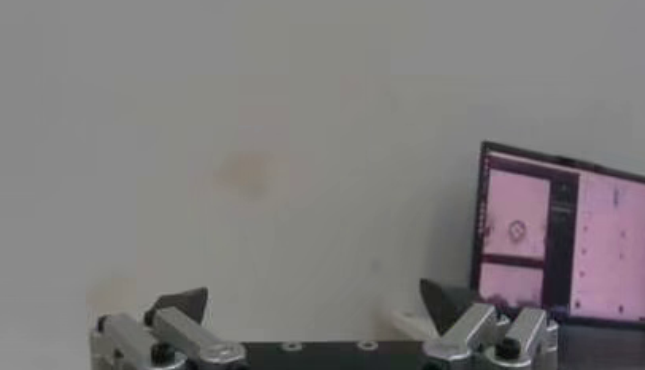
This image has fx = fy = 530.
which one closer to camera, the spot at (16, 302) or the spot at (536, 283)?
the spot at (16, 302)
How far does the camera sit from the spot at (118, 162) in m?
0.640 m
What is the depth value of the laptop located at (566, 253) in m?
0.780 m
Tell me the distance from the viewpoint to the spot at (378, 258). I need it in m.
0.758 m
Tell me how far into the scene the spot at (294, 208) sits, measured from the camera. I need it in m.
0.714 m
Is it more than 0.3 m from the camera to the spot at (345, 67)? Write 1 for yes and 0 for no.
1
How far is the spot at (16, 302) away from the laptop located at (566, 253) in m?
0.742 m
